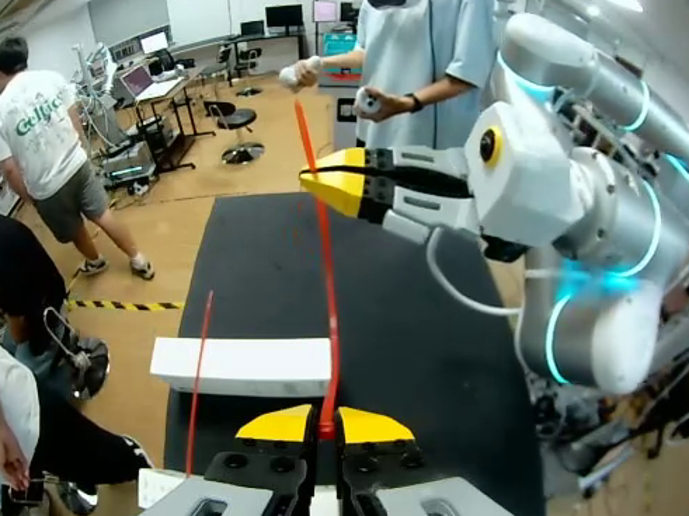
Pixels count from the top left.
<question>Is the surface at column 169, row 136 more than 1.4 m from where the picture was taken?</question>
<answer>yes</answer>
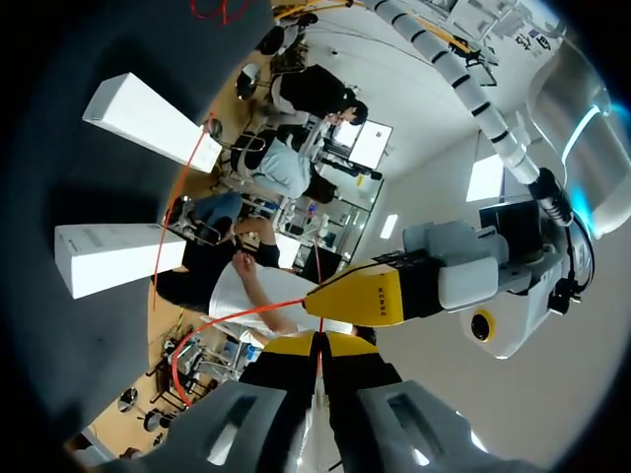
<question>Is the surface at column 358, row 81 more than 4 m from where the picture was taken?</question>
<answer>no</answer>
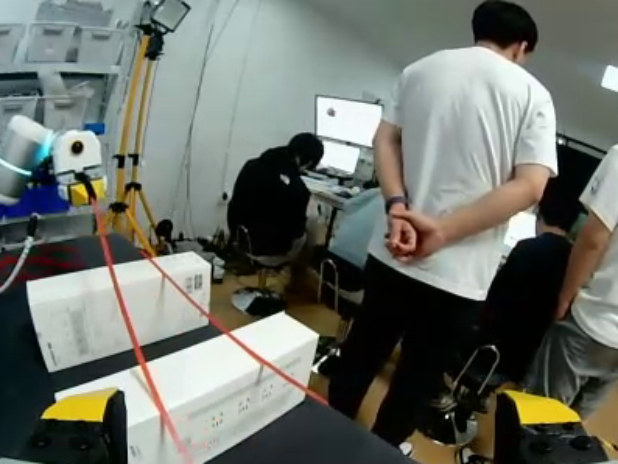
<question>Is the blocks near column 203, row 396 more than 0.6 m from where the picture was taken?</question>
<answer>no</answer>
